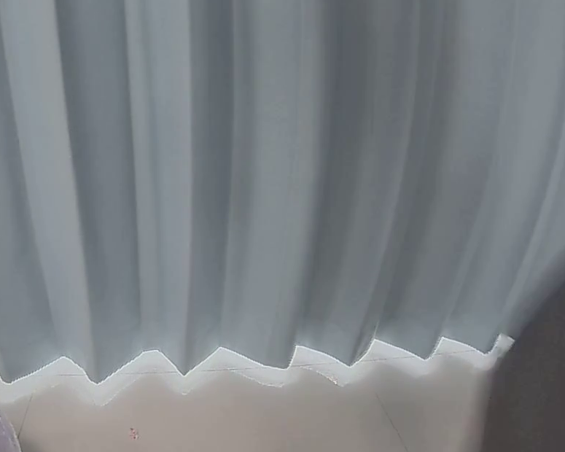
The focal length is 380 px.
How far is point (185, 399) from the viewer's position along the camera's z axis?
751 mm

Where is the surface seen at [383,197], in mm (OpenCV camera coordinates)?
(193, -55, 764)

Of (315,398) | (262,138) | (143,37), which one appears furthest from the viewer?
(315,398)

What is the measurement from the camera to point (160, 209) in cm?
69.7

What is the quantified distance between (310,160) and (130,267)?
40.0 cm

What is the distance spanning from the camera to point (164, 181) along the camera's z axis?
0.665m

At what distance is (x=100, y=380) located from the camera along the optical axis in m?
0.709

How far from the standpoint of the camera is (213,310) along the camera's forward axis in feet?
2.629

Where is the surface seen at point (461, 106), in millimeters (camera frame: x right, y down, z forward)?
(347, -230, 750)

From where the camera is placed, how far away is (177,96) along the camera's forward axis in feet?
1.895

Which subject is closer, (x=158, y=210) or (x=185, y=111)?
(x=185, y=111)

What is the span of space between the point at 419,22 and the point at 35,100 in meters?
0.635

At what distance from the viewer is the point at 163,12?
0.545m

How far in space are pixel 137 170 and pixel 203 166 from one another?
0.421 feet

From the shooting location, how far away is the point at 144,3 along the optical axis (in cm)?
55.2

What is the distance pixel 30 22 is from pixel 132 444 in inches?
29.97

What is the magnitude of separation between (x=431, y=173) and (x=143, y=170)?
0.557 metres

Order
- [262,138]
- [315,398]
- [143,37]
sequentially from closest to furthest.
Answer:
[143,37] < [262,138] < [315,398]

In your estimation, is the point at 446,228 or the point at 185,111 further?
the point at 446,228

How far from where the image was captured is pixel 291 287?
2.503 ft

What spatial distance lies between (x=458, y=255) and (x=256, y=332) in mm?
487

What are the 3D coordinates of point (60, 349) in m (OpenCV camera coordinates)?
(-0.510, 0.281, 0.745)

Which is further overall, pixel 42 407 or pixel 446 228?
pixel 446 228
